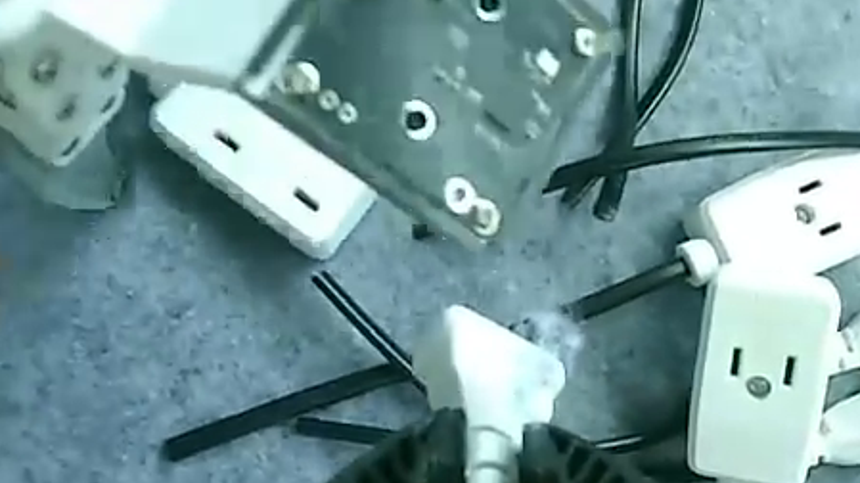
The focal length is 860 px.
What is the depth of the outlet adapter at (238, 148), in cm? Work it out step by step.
Real size ≈ 5.1 cm
Edge pixels: (166, 96), (351, 230)
Size in pixels = √((351 - 166)² + (230 - 96)²) = 228 px
Depth = focal length · real size / size in pixels = 860 · 5.1 / 228 = 19.2 cm
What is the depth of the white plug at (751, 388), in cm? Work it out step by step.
Real size ≈ 2.9 cm
Edge pixels: (695, 381), (824, 399)
Size in pixels = √((824 - 695)² + (399 - 381)²) = 130 px
Depth = focal length · real size / size in pixels = 860 · 2.9 / 130 = 19.2 cm
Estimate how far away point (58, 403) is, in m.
0.199
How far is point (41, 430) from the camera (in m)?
0.197
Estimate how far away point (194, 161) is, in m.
0.202
